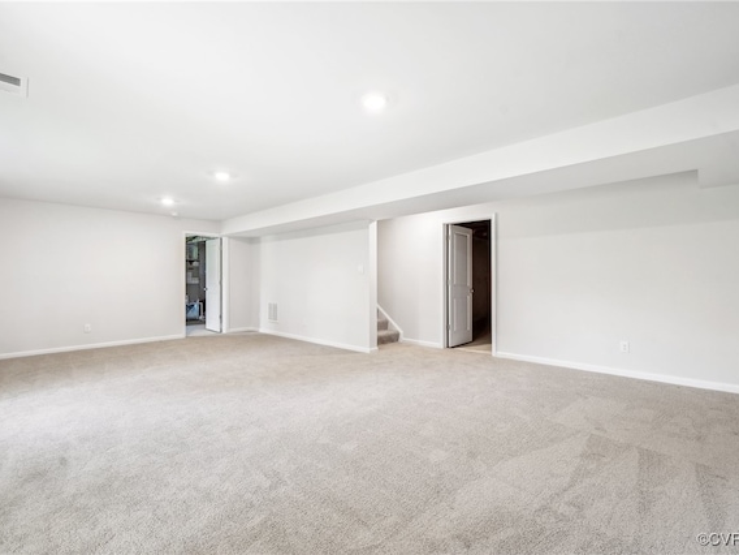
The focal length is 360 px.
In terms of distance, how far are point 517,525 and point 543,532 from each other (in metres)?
0.11

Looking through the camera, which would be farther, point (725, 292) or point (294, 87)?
point (725, 292)

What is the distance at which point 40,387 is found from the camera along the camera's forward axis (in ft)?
12.4

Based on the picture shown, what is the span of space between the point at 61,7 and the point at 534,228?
4.96 meters

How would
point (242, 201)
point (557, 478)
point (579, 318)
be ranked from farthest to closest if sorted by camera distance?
1. point (242, 201)
2. point (579, 318)
3. point (557, 478)

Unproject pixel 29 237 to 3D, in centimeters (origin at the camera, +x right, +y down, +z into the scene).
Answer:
(-515, -60, 536)

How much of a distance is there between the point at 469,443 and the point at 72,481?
8.01 feet

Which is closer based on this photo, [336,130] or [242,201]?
[336,130]

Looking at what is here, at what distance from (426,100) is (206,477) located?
274 centimetres

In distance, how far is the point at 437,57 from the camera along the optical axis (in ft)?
6.61

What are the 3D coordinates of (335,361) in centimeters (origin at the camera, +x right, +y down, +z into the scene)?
(-49, 116, 502)

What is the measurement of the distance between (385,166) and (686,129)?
2390 mm

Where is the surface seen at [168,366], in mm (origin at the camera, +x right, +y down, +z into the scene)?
(-2643, 1168, 4699)

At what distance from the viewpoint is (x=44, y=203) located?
5.49 m

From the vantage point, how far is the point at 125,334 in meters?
6.28

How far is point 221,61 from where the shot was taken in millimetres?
2003

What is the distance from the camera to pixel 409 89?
7.64 ft

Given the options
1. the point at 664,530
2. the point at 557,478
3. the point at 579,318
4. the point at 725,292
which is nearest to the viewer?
the point at 664,530

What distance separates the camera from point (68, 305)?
18.7 ft

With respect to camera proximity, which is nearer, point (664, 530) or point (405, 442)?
point (664, 530)

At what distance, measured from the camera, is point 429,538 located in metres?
1.62

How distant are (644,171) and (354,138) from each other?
2484mm

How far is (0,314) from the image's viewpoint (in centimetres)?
513
